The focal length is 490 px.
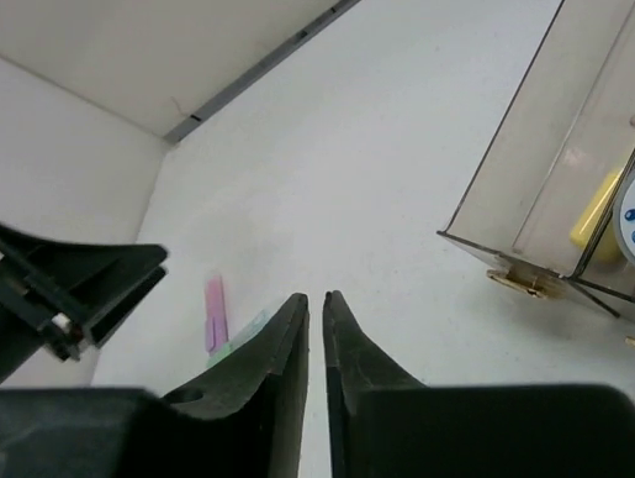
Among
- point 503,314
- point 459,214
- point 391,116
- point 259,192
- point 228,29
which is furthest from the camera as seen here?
point 228,29

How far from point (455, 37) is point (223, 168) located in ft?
1.286

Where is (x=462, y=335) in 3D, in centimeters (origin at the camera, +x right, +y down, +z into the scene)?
(9.2, 6.1, 30.4)

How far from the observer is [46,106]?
850 mm

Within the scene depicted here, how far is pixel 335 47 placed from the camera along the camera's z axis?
599mm

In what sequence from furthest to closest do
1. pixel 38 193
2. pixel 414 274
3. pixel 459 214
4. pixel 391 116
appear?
pixel 38 193, pixel 391 116, pixel 414 274, pixel 459 214

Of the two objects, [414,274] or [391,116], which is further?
[391,116]

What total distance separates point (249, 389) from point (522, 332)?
0.238 meters

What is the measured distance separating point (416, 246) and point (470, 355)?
97 millimetres

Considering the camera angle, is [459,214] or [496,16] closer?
[459,214]

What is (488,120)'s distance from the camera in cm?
35.8

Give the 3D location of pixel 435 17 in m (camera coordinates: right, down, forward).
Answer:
(0.114, -0.212, 0.462)

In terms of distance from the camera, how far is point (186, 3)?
0.694m

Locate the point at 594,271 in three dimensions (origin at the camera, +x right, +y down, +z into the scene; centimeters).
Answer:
(12.1, 1.4, 20.8)

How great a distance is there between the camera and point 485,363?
0.284m

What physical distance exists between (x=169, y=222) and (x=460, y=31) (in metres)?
0.541

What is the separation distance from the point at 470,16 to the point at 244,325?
0.362 meters

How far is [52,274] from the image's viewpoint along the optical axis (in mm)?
330

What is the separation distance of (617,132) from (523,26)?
0.456 ft

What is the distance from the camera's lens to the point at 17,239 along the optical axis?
1.083 ft

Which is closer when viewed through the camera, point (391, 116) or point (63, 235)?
point (391, 116)

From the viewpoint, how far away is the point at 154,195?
3.009 feet

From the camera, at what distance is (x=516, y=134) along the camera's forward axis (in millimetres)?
273
